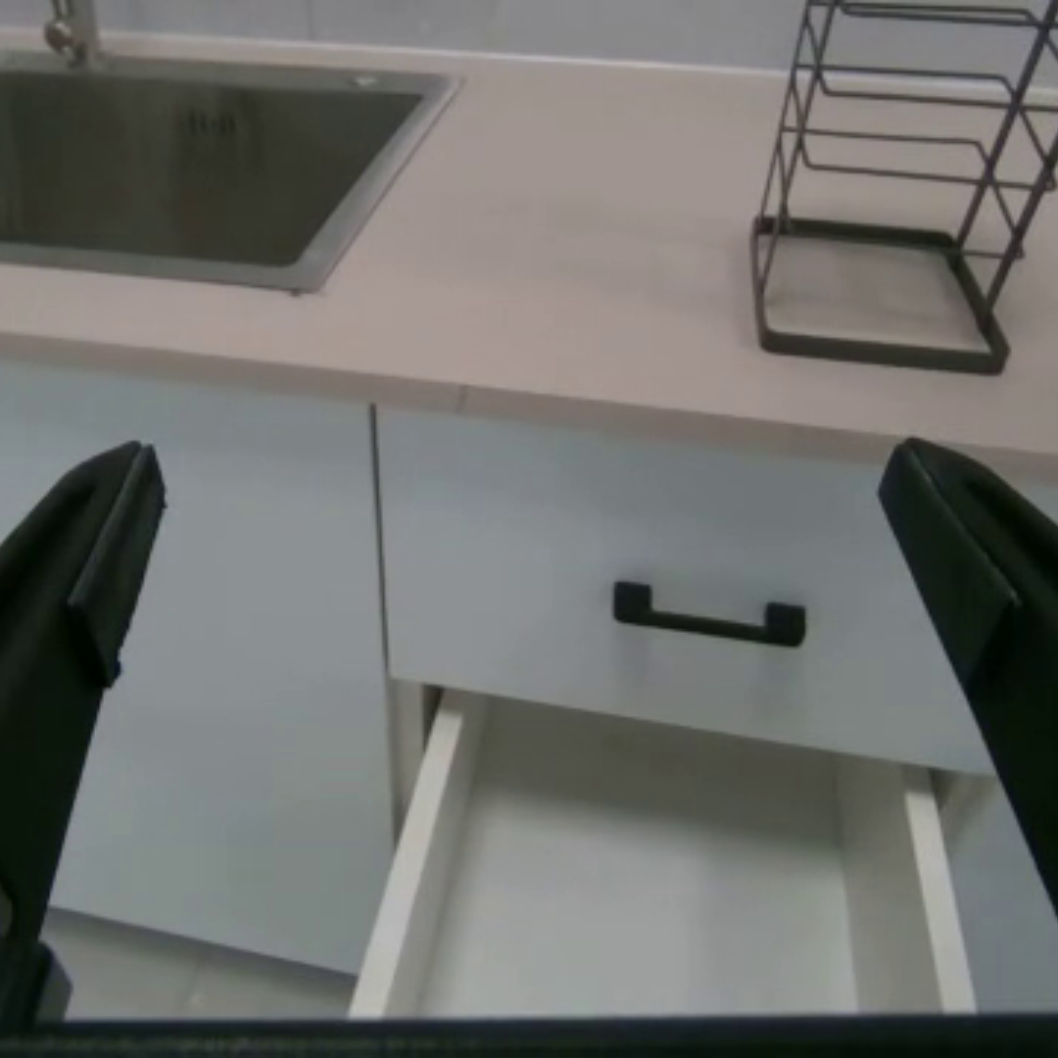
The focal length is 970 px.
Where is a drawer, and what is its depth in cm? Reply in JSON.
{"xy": [653, 868], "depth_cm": 71.8}
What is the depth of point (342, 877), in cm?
78.6
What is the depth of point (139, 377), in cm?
50.9
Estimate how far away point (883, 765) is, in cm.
65.5
